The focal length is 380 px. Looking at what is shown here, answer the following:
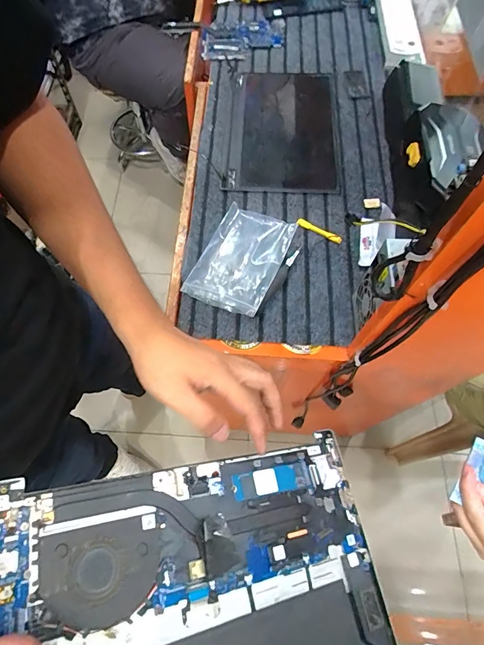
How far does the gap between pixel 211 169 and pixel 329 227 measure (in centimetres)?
24.2

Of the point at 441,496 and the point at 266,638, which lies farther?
the point at 441,496

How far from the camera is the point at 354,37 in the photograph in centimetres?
91.3

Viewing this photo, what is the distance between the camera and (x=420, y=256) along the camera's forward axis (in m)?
0.332

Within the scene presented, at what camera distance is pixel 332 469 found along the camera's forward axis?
0.410 metres

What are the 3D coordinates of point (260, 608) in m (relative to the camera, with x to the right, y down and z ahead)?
(0.014, 0.238, 0.326)

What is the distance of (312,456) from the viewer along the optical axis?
1.333ft

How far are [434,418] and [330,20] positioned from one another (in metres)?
1.182

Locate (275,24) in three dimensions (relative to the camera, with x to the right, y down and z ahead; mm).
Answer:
(78, -712, 910)

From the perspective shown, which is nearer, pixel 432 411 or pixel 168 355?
pixel 168 355

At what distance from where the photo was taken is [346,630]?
1.145ft

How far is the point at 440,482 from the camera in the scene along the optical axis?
4.006 ft

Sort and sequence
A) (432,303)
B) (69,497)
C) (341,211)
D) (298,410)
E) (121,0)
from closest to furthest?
(69,497) < (432,303) < (341,211) < (298,410) < (121,0)

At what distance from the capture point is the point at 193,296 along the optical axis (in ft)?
1.984

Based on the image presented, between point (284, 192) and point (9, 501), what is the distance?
60.6cm

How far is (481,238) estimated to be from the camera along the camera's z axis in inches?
11.83

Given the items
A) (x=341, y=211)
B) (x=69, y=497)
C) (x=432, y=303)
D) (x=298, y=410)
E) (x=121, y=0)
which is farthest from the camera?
(x=121, y=0)

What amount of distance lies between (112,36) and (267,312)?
1.121 m

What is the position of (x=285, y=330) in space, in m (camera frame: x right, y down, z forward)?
(0.064, 0.011, 0.588)

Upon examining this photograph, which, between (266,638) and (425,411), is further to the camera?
(425,411)

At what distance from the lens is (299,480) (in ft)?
1.266

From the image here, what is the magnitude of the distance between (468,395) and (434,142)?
0.509m

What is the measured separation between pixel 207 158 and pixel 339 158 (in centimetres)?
25.1
